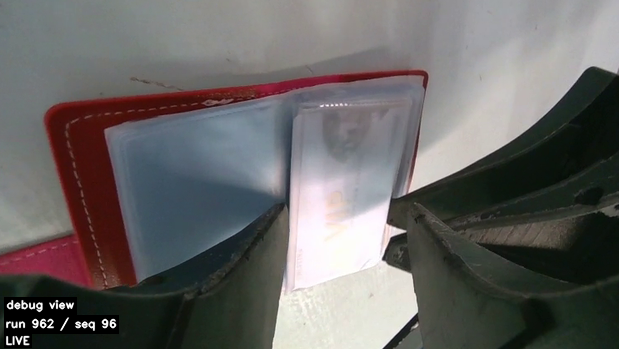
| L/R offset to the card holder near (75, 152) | Left by 8 cm |
